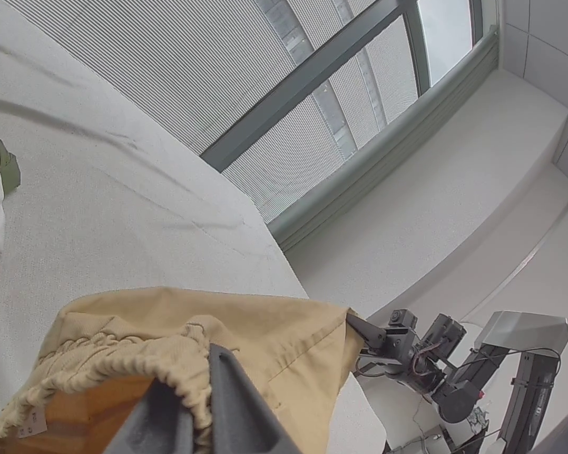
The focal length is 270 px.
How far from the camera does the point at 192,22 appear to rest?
0.953 m

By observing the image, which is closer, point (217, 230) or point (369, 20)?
point (217, 230)

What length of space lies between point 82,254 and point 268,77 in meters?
1.407

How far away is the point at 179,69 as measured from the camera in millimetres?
1069

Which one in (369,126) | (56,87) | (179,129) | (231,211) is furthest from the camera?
(369,126)

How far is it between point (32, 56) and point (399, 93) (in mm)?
2202

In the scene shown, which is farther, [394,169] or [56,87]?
[394,169]

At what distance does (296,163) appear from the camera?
181.5cm

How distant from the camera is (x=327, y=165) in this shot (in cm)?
199.2

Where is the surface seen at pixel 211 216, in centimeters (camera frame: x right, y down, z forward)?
(-21.7, -3.1, 81.0)

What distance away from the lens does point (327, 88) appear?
1.540 metres

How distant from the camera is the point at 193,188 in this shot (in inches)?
33.28

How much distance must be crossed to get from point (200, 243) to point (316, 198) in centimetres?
140.4

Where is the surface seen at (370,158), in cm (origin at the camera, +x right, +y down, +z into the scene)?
(61.4, -45.8, 190.8)

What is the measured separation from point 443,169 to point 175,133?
6.504 feet

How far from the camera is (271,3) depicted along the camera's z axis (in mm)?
1093

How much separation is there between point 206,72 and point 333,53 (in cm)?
70.6

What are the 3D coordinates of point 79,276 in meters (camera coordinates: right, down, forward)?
(-0.232, 0.064, 0.256)

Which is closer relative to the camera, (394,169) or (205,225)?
(205,225)

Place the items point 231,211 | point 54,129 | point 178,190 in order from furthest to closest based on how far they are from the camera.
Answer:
point 231,211, point 178,190, point 54,129

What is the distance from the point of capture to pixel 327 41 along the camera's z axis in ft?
4.592

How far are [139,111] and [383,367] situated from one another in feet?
3.573

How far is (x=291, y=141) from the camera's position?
1.666 metres
